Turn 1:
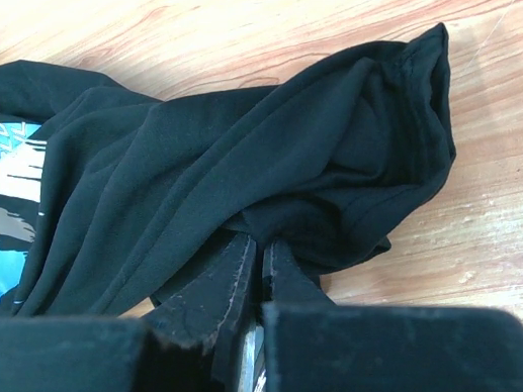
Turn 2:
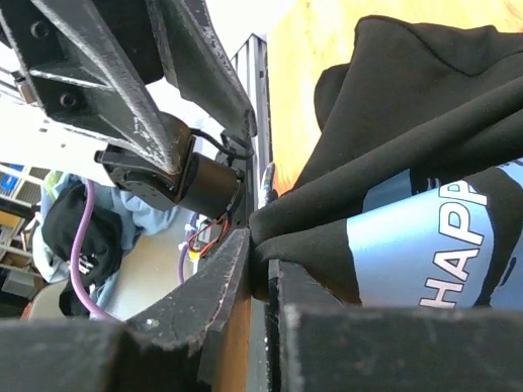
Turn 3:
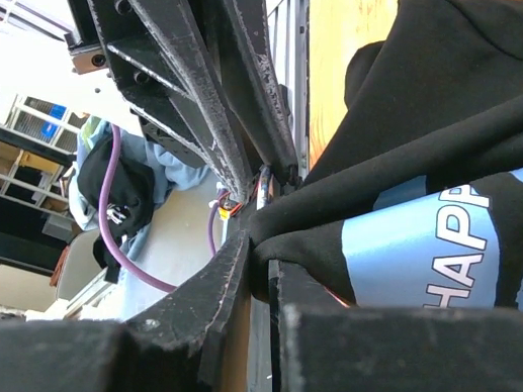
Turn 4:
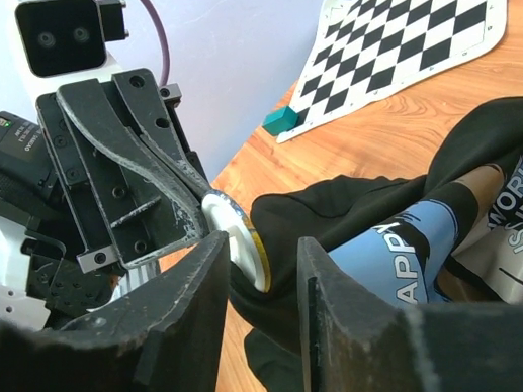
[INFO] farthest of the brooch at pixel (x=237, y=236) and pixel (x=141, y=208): Pixel (x=141, y=208).
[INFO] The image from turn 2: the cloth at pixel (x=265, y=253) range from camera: 4.8 in.
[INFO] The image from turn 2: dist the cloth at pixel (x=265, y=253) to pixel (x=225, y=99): 2.6 in.
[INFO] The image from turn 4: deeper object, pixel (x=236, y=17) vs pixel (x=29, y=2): Pixel (x=236, y=17).
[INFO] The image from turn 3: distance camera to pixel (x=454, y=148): 5.7 in.
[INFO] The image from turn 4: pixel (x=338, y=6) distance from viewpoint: 30.5 in.
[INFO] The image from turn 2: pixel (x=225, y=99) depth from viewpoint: 6.4 in.
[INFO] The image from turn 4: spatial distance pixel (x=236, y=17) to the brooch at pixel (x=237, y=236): 25.9 in.
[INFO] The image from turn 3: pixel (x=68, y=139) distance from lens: 156.3 in.
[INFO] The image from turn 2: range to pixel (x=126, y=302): 26.7 in.
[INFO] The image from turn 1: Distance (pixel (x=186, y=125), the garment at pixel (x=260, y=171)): 1.9 in.
